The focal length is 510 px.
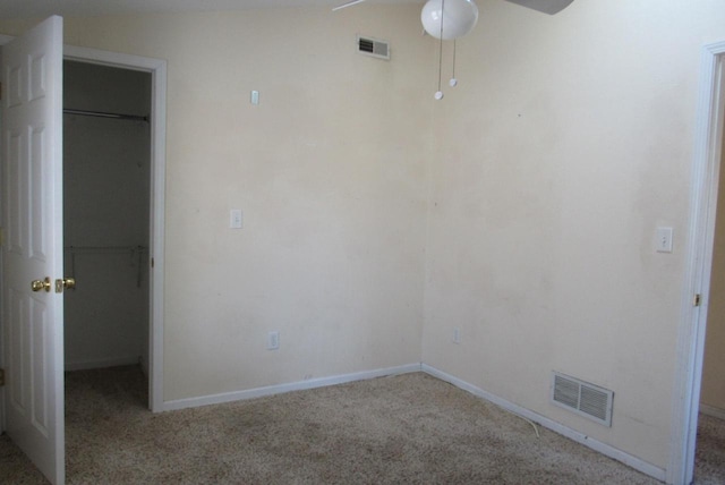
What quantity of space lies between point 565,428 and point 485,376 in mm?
625

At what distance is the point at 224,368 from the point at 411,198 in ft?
5.76

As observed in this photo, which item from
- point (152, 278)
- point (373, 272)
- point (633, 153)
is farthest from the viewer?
point (373, 272)

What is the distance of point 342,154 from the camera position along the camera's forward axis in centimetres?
348

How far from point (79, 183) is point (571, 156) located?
3.35m

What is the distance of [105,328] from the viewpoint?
3879 mm

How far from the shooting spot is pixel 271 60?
3188mm

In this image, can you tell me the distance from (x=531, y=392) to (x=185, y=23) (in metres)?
2.96

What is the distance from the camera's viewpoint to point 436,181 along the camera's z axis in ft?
12.3

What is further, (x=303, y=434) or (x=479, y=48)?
(x=479, y=48)

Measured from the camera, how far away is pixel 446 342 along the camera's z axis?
145 inches

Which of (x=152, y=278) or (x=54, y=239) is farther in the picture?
(x=152, y=278)

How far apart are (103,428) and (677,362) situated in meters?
2.93

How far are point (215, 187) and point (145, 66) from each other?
2.51 feet

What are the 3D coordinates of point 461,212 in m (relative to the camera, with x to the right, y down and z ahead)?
(0.68, -0.21, 3.51)

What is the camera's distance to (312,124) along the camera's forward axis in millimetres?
3354

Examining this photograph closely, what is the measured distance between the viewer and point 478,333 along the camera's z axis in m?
3.40

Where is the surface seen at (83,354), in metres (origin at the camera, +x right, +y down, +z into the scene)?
(-2.08, 0.83, 3.81)

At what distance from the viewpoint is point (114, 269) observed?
12.8 ft

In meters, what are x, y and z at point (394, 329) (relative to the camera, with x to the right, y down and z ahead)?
(0.24, 0.65, 3.80)

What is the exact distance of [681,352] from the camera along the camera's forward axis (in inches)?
91.8

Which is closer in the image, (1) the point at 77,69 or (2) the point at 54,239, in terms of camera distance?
(2) the point at 54,239

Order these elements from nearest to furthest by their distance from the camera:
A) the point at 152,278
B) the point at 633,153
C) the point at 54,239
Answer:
the point at 54,239 → the point at 633,153 → the point at 152,278
